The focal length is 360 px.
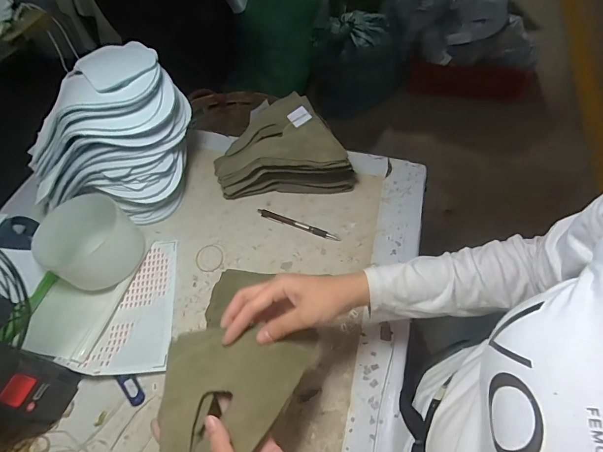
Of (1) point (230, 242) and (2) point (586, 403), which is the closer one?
(2) point (586, 403)

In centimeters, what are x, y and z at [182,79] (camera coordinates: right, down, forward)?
(-61.9, -76.5, 189.8)

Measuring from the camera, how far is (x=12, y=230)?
1.819 feet

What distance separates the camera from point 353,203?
0.621m

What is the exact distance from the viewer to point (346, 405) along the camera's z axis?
45.8 centimetres

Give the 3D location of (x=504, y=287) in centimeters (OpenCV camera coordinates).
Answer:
(20.6, 6.2, 36.9)

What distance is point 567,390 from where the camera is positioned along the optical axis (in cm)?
17.7

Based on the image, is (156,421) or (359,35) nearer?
(156,421)

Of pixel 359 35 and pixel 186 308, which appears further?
pixel 359 35

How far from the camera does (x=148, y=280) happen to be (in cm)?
56.9

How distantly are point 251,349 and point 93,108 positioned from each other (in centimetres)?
35.9

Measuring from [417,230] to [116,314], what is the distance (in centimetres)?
47.9

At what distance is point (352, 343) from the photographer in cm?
49.8

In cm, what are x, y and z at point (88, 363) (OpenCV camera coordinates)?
(-28.3, 18.3, 48.5)

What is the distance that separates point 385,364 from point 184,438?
0.269 metres

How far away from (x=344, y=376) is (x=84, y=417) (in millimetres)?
336

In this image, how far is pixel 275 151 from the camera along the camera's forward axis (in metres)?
0.556

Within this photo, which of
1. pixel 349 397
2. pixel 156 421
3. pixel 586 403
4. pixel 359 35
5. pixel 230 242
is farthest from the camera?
pixel 359 35

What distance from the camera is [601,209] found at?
222 millimetres

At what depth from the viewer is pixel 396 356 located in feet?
1.605

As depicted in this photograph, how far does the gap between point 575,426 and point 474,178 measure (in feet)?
5.789

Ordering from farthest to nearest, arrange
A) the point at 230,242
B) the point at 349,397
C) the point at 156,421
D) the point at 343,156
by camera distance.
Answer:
the point at 230,242 > the point at 343,156 > the point at 349,397 > the point at 156,421

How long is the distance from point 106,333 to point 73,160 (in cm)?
25.2
